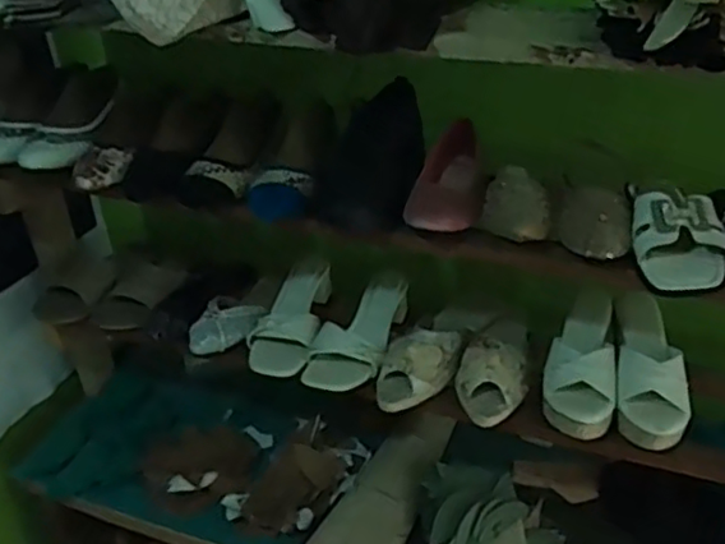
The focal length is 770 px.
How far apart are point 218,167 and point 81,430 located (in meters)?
0.704

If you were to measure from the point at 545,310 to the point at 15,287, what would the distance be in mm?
851

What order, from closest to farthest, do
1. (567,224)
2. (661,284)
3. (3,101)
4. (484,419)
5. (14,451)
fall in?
(661,284) → (567,224) → (484,419) → (3,101) → (14,451)

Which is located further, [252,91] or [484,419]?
[252,91]

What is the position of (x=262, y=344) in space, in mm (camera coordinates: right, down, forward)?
(-139, 100, 1063)

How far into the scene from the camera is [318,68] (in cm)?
105.8

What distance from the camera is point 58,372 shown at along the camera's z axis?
4.607 ft

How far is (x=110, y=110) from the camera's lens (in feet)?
3.638

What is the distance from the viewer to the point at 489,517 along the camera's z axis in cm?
105.4

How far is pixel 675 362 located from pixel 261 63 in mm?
675

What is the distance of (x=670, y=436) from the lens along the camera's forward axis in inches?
34.18

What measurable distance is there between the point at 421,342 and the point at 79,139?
530mm

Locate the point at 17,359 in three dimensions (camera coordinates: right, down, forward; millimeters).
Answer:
(-577, 146, 1285)

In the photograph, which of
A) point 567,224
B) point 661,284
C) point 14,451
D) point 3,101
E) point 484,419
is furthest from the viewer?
point 14,451

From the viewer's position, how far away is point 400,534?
3.484 feet

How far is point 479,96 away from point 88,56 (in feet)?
2.174

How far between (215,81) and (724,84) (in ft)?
2.302

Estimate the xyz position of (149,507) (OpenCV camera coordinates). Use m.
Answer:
(-0.333, 0.369, 1.205)

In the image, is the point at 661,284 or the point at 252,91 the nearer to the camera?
the point at 661,284

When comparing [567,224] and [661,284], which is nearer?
[661,284]

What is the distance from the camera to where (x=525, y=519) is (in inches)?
42.33

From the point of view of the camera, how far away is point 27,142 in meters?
1.007

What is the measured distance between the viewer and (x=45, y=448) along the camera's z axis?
1.366 m
